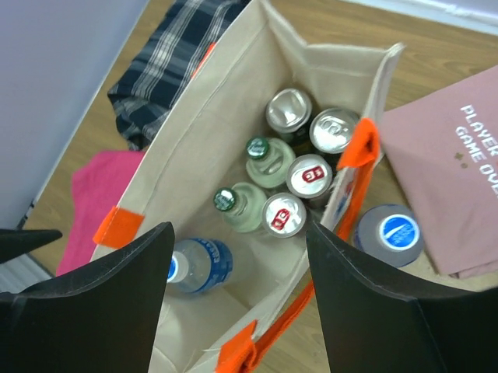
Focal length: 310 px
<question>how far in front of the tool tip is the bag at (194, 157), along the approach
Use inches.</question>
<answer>6.0 inches</answer>
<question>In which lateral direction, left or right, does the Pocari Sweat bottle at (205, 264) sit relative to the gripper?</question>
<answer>Left</answer>
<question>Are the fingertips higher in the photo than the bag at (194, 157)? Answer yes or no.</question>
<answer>No</answer>
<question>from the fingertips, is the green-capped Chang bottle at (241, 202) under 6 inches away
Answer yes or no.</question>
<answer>No</answer>
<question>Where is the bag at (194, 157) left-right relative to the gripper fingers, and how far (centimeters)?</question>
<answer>5.2 centimeters to the left</answer>
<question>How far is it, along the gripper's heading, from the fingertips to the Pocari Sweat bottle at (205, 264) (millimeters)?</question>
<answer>70 millimeters</answer>
